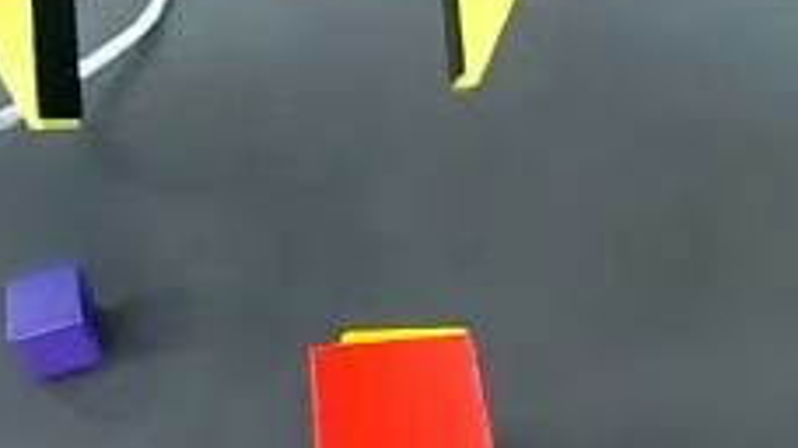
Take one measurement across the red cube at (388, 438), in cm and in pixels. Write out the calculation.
Actual size: about 2.9 cm
Endpoints: (318, 444), (489, 431)
Size in the image = sqrt((489 - 318)^2 + (444 - 431)^2) = 171 px
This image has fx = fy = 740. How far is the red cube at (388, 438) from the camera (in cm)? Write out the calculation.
Depth = focal length * actual size / size in the image = 740 * 2.9 / 171 = 12.5 cm
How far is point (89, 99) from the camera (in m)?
0.38
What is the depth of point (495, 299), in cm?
28.9
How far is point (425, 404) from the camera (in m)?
0.13
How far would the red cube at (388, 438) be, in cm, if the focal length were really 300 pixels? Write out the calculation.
Depth = focal length * actual size / size in the image = 300 * 2.9 / 171 = 5.1 cm
